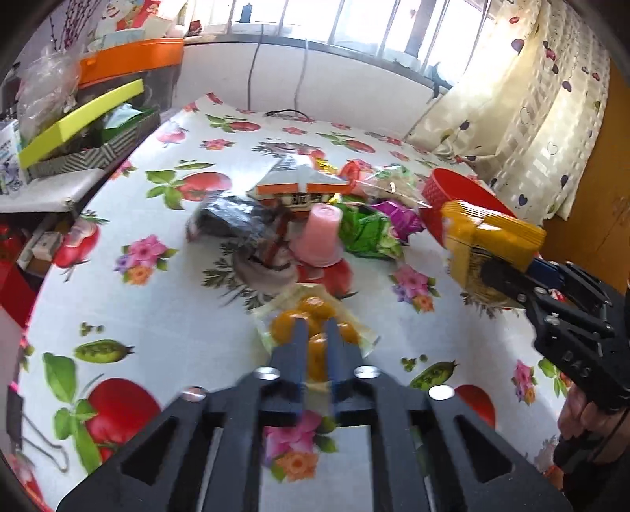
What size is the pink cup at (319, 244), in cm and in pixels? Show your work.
Real span ≈ 5.2 cm
Edge pixels: (308, 264), (340, 210)
Span in pixels = √((340 - 308)² + (264 - 210)²) = 63 px
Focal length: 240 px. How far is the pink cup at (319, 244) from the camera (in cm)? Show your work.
Depth = focal length · real span / span in pixels = 240 · 5.2 / 63 = 19.8 cm
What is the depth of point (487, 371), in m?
0.166
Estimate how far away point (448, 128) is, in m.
0.557
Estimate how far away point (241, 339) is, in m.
0.149
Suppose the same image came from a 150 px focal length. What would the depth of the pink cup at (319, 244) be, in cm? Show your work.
Depth = focal length · real span / span in pixels = 150 · 5.2 / 63 = 12.4 cm
